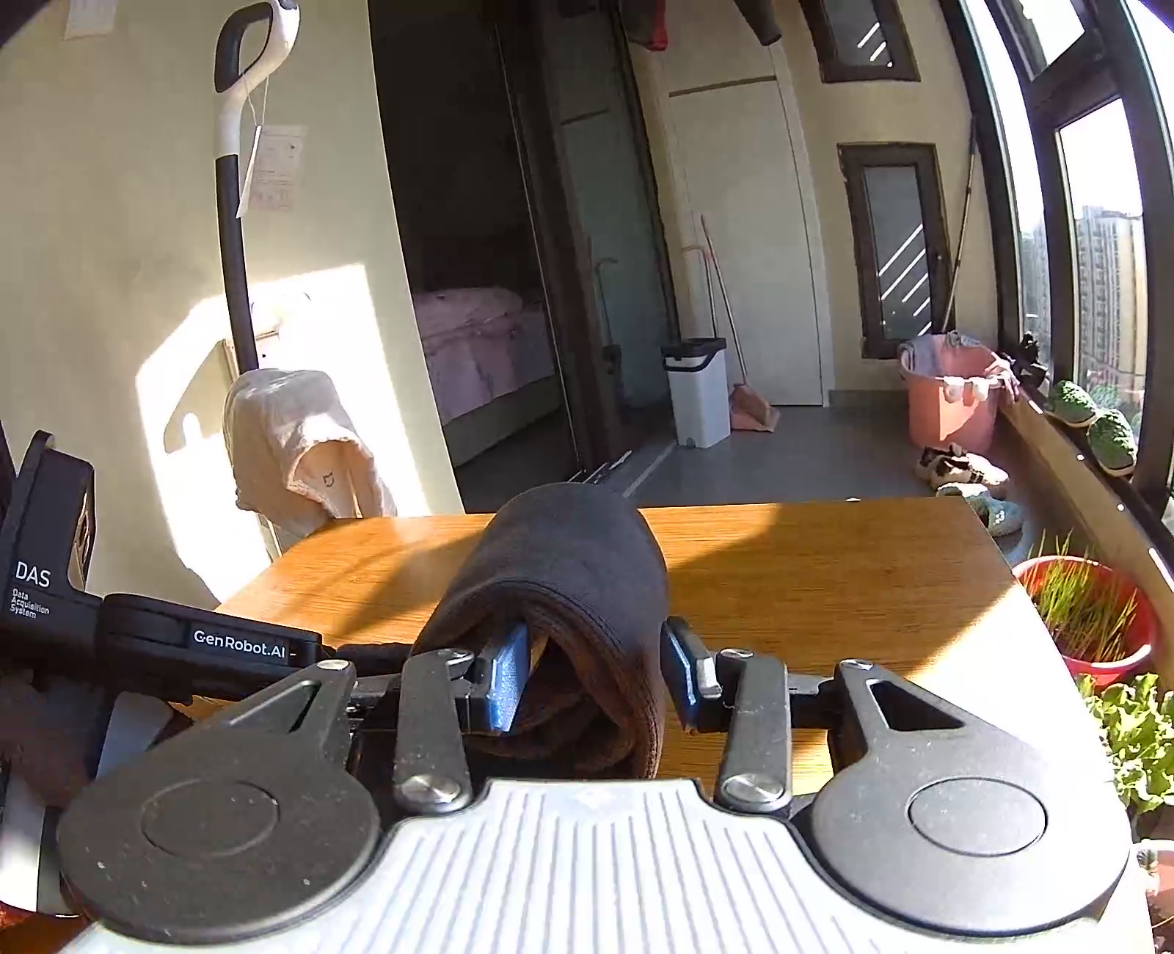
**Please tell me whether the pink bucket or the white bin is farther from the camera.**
The white bin.

